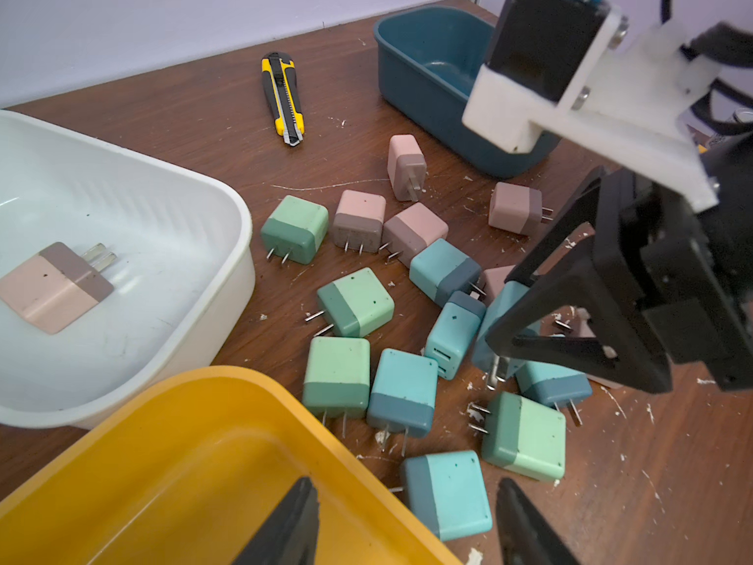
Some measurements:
Q1. Is the tool tip left of the yellow bin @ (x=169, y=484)?
A1. No

Q2. camera view, up or down, to get the fingers pointed at the yellow bin
A2. Down

Q3. Please report the distance between the fingertips and the teal-blue cube plug @ (x=457, y=324). I need it in inches.
A3. Around 5.5 inches

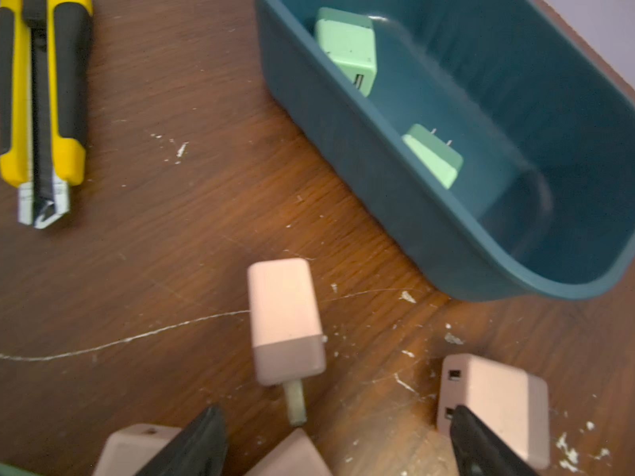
Q4. Is the tool tip left of the pale pink plug @ (x=504, y=394)?
A4. Yes

Q5. camera view, up or down, to get the fingers pointed at the yellow-black utility knife
A5. Up

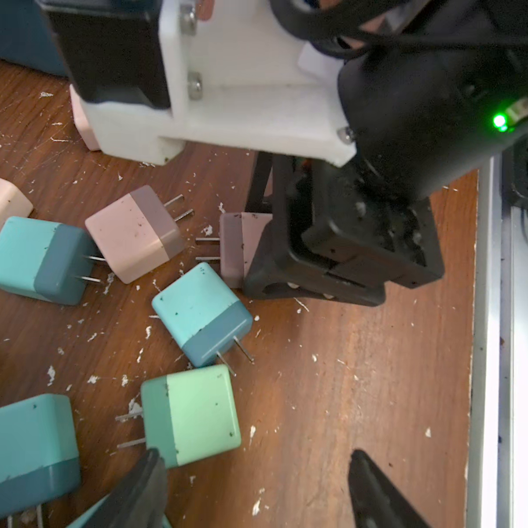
Q6. Is the tool tip left of the teal-blue cube plug @ (x=38, y=262)?
A6. No

Q7. camera view, up or down, to get the fingers pointed at the teal-blue cube plug @ (x=38, y=262)
A7. Up

